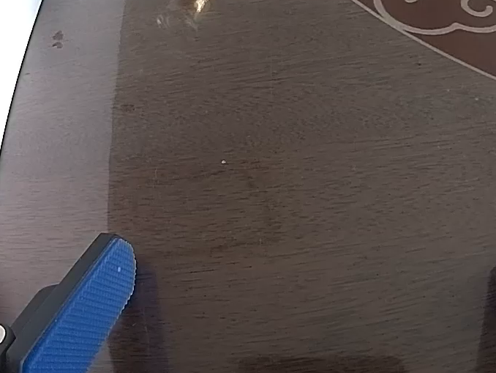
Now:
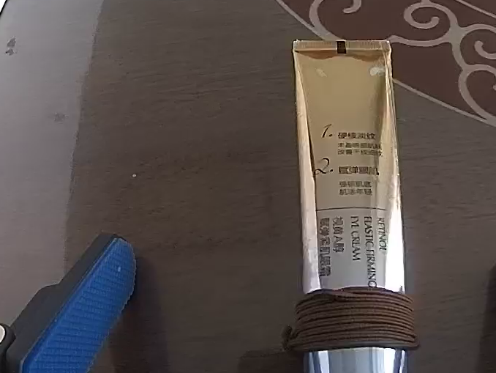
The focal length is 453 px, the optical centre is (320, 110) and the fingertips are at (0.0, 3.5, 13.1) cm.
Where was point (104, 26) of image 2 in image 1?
[161, 17]
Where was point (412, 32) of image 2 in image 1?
[471, 20]
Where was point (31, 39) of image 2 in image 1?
[78, 32]
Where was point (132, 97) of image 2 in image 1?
[204, 83]
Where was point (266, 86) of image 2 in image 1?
[344, 71]
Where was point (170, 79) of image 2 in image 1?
[244, 65]
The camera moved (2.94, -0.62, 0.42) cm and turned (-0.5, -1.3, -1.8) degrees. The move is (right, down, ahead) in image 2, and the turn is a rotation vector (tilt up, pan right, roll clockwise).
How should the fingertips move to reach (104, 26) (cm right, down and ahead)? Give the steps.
Match in image 1: (161, 17)
Lens distortion: too large to triangulate
Depth by eye ≈ 16.5 cm
Right of the camera ≈ -8.7 cm
Down from the camera ≈ -3.4 cm
Offset = (right, down, depth) - fingertips = (-8.7, -3.4, 16.5) - (0.0, 3.5, 13.1) = (-8.7, -6.9, 3.4) cm
Between the fingers? no
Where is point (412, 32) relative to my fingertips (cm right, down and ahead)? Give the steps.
Match in image 1: (471, 20)
Lens distortion: small
With the camera's turn undone = (471, 20) rotated by (0.5, 1.3, 1.8) degrees = (486, 20)
Shift in x = 486 - 412 = 74 px
Pixels from centre = 486 - 320 = 166 px
Depth = (focal length · move right - pixels from centre · move ahead) / shift = (453 · 2.94 - 166 · 0.42) / 74 = (1331.82 - 69.72) / 74 = 1262.1 / 74 = 17.1 cm
Right of the camera = (x - centre x) · depth / focal length = (412 - 320) · 17.1 / 453 = 3.5 cm
Down from the camera = (y - centre y) · depth / focal length = (32 - 110) · 17.1 / 453 = -2.9 cm
Offset = (right, down, depth) - fingertips = (3.5, -2.9, 17.1) - (0.0, 3.5, 13.1) = (3.5, -6.4, 4.0) cm
Between the fingers? no
